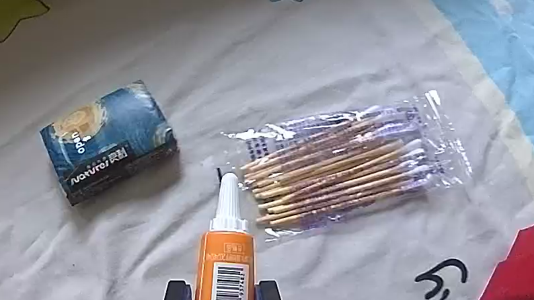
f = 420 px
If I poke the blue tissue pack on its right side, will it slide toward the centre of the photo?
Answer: No.
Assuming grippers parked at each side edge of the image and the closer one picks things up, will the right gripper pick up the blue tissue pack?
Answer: No.
